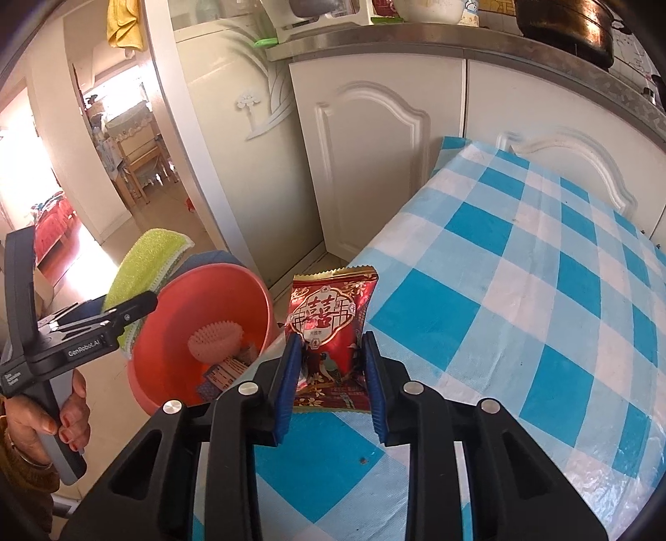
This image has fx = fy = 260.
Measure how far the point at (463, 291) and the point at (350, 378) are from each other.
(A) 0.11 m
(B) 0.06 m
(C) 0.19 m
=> A
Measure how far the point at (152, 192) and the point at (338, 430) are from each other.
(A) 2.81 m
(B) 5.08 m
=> A
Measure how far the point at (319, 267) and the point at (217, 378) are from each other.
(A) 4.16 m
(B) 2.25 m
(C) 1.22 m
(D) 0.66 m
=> D
